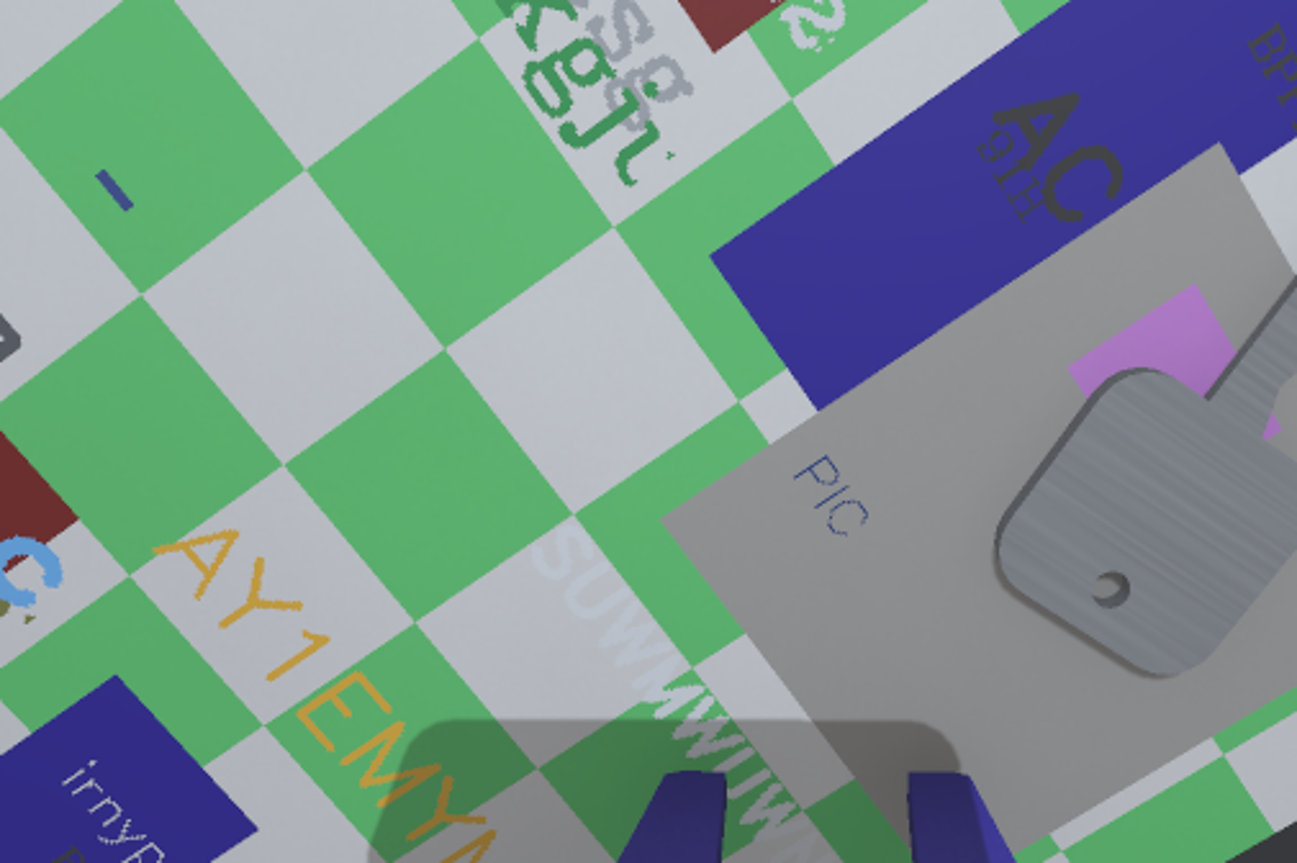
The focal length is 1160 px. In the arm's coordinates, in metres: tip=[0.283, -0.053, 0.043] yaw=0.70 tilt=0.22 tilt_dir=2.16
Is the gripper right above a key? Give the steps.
Key: pixel (1185, 481)
Going straight down, the gripper lands at: (816, 778)
Error right in the image ≈ 0.038 m
Error up in the image ≈ 0.034 m
Image right, in the arm's axes = (cos(yaw), sin(yaw)) = (cos(0.70), sin(0.70)) = (0.765, 0.644)
Image up, in the arm's axes = (-sin(yaw), cos(yaw)) = (-0.644, 0.765)
Move = error right × image right + error up × image up = 0.038 × (0.765, 0.644) + 0.034 × (-0.644, 0.765) = (0.007, 0.050) m
Goal = tip + move = (0.283, -0.053) + (0.007, 0.050) = (0.290, -0.003) m
Length of the move = √(0.007² + 0.050²) = 0.050 m
Lined up (within 0.02 m)? 0.050 ≥ 0.02, so no
